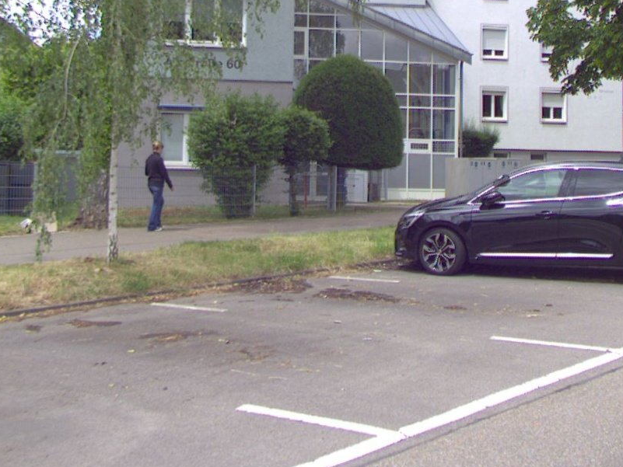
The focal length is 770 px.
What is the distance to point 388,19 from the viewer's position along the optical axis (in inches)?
1036

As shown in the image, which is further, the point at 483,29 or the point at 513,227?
the point at 483,29

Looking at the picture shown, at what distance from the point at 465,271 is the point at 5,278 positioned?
5588mm

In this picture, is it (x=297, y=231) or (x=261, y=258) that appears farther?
(x=297, y=231)

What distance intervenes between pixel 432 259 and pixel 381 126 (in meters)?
9.73

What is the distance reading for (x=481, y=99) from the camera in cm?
3314

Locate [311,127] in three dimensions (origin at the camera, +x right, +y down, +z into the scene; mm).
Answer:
(5, -2387, 17751)

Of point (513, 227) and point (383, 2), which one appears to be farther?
point (383, 2)

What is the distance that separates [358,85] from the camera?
19304 mm

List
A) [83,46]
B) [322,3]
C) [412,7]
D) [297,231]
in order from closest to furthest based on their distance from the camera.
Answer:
[83,46] → [297,231] → [322,3] → [412,7]

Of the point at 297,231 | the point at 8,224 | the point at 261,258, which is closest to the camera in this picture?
the point at 261,258

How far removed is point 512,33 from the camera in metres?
33.1

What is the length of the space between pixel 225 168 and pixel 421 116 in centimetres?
1569

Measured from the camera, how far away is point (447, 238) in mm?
10072

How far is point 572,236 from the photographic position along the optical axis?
30.8ft

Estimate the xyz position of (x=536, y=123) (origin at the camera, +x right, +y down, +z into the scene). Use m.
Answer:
(9.86, -4.66, 33.57)

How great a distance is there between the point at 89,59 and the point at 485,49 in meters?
31.1

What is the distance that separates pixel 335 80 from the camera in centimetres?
1938

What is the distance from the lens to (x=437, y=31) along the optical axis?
2858 centimetres

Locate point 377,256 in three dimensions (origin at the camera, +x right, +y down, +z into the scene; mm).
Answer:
(956, 300, 11280)

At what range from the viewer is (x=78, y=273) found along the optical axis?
28.8 ft

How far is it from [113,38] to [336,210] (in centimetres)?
1047

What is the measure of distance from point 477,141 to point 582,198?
76.2 feet
